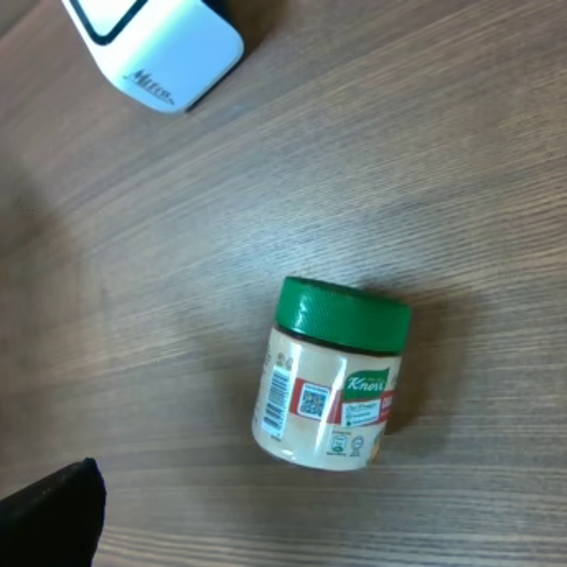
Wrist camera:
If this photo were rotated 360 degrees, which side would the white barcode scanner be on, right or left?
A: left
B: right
A: left
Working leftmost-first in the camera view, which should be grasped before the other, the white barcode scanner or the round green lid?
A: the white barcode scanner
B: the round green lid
A: the white barcode scanner
